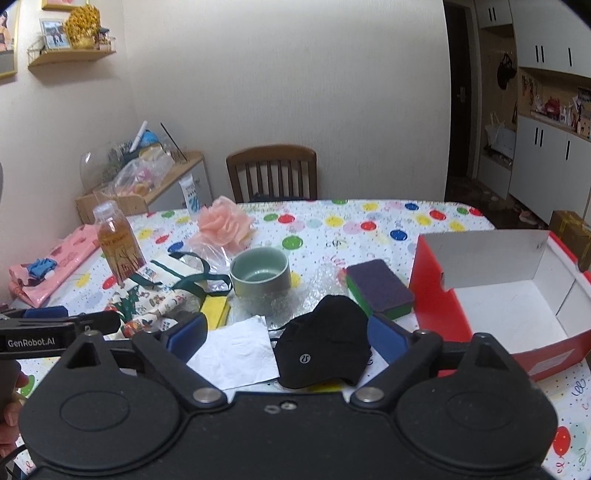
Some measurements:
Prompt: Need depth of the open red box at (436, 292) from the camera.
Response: ~29.0 cm

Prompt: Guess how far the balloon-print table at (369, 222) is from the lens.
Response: ~60.0 cm

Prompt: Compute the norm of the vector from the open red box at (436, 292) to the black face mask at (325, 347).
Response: ~14.7 cm

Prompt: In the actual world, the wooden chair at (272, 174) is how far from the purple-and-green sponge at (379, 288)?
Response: ~108.1 cm

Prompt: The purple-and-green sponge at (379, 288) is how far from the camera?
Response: ~38.4 cm

